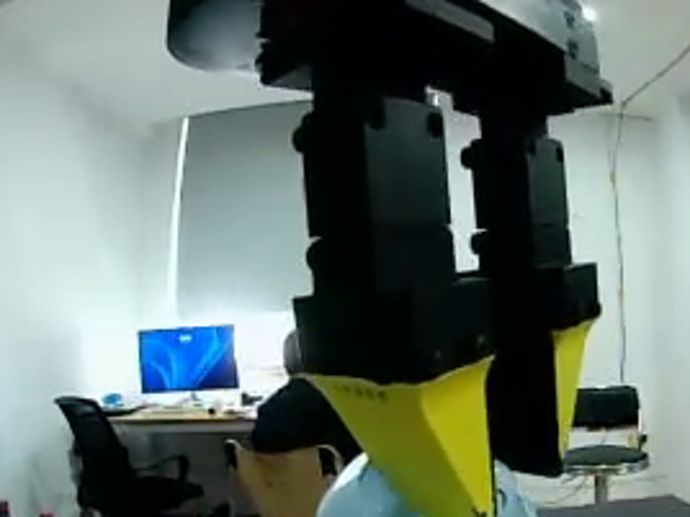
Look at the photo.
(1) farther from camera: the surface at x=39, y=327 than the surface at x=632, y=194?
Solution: no
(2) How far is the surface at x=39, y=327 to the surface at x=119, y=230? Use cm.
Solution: roughly 90 cm
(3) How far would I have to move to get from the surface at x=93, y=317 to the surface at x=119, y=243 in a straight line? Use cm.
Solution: roughly 51 cm
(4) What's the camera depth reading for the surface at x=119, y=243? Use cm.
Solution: roughly 307 cm
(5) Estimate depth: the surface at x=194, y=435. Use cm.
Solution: roughly 271 cm
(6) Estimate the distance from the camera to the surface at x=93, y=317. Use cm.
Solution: roughly 275 cm
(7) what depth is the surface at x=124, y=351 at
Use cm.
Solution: roughly 300 cm
